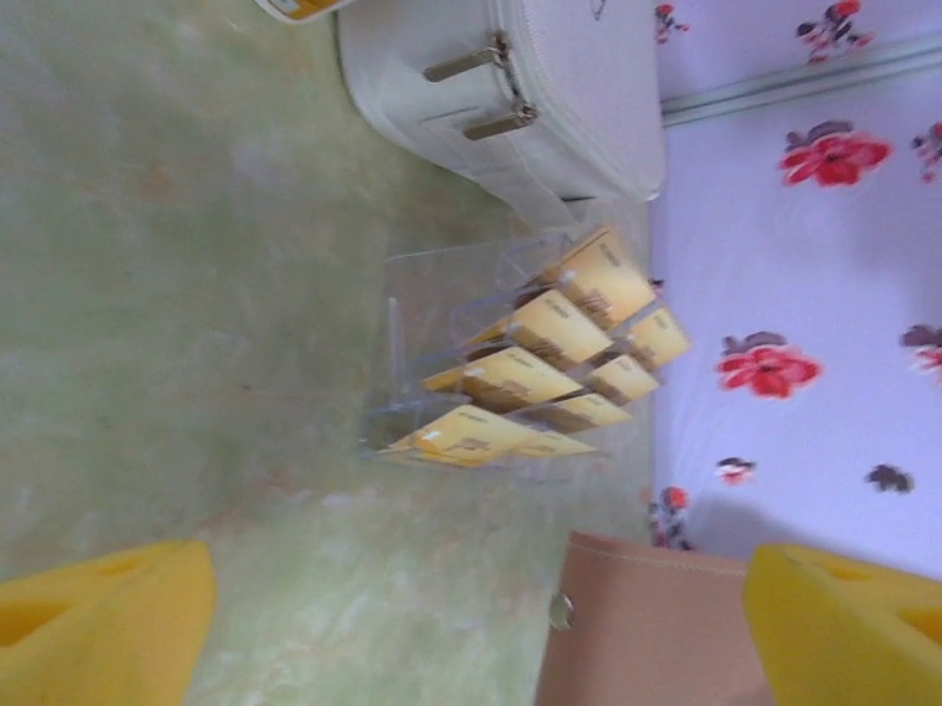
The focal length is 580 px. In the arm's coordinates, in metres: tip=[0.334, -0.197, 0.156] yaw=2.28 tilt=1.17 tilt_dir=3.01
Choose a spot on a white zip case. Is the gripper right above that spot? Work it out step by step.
White zip case: at (527, 96)
Where the gripper would land: (53, 486)
Offset right in the picture ≈ 0.125 m
Offset up in the picture ≈ 0.163 m
Picture right, in the arm's axes = (cos(yaw), sin(yaw)) = (cos(2.28), sin(2.28)) = (-0.651, 0.759)
Picture up, in the arm's axes = (-sin(yaw), cos(yaw)) = (-0.759, -0.651)
Move = offset right · picture right + offset up · picture up = 0.125 · (-0.651, 0.759) + 0.163 · (-0.759, -0.651) = (-0.205, -0.011) m
Target = tip + move = (0.334, -0.197) + (-0.205, -0.011) = (0.129, -0.208) m
Length of the move = √((-0.205)² + (-0.011)²) = 0.205 m
Lined up (within 0.02 m)? 0.205 ≥ 0.02, so no
